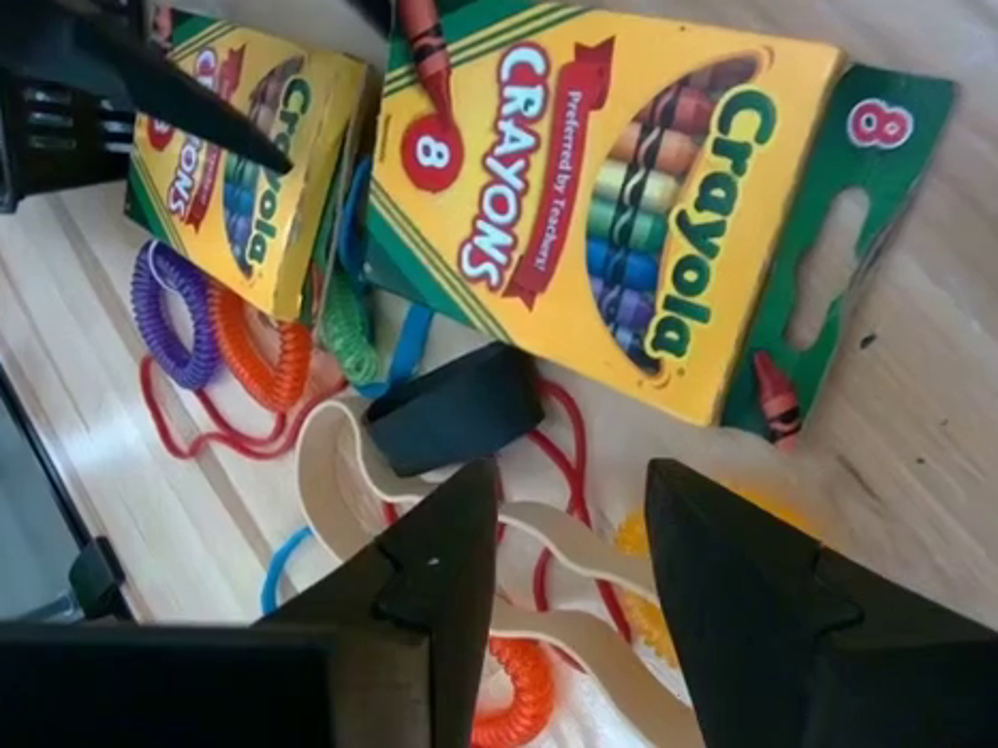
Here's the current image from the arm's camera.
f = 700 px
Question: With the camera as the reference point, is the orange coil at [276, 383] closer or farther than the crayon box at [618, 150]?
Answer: farther

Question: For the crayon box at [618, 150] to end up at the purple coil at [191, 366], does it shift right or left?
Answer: left

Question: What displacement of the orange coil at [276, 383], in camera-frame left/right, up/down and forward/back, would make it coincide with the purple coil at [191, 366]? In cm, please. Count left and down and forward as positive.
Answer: [+4.3, -0.5, +3.4]

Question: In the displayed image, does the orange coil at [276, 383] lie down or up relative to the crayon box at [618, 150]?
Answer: down

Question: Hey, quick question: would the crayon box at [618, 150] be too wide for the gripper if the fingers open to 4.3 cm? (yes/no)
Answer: Yes

